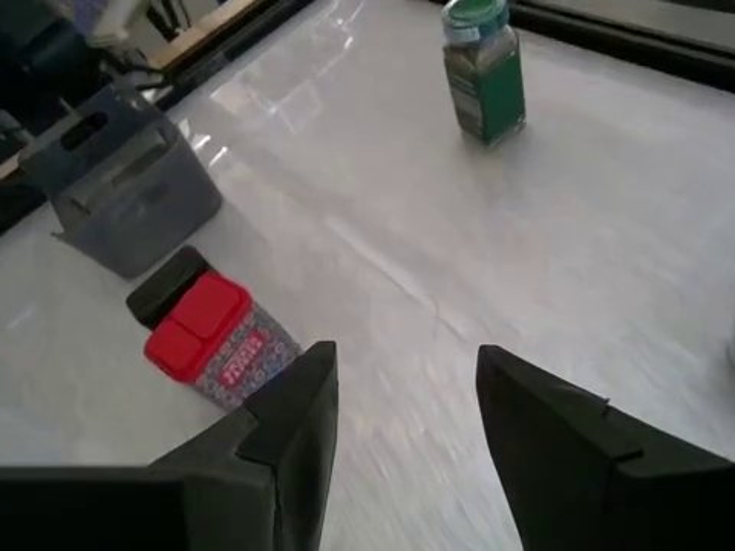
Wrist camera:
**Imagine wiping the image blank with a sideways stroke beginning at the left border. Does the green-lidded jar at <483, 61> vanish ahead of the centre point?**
no

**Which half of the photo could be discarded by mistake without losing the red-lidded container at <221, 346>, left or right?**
right

